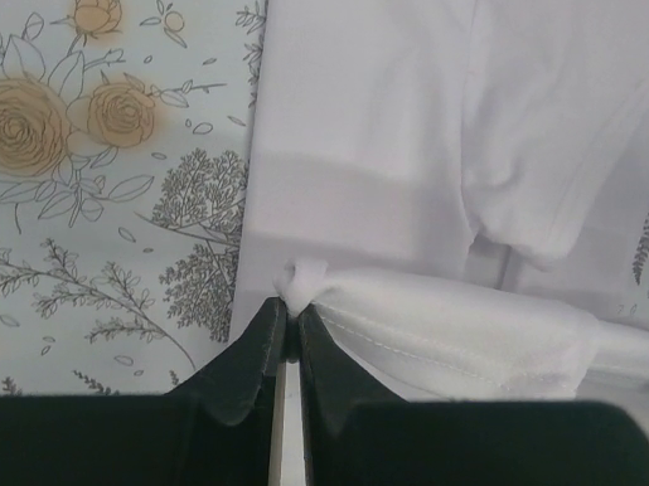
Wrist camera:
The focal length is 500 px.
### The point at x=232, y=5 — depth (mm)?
205 mm

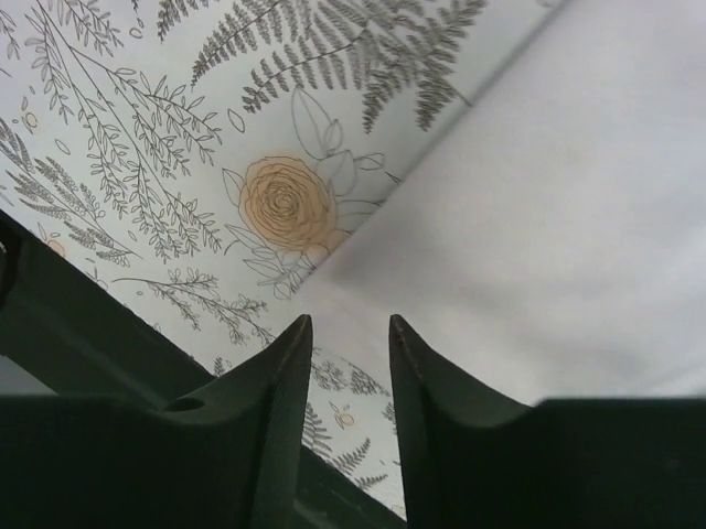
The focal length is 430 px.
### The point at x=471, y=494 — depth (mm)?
57 mm

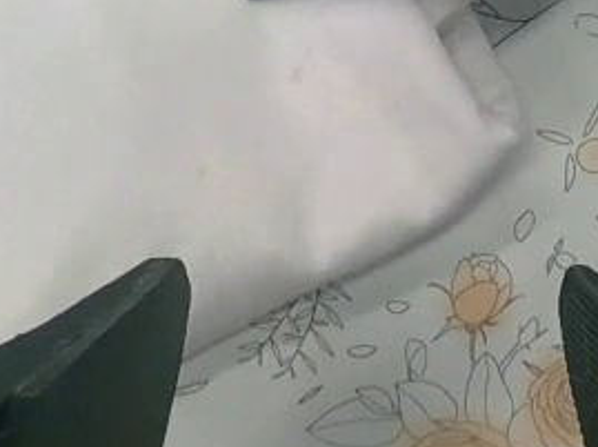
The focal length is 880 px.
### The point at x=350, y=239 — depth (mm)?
223 mm

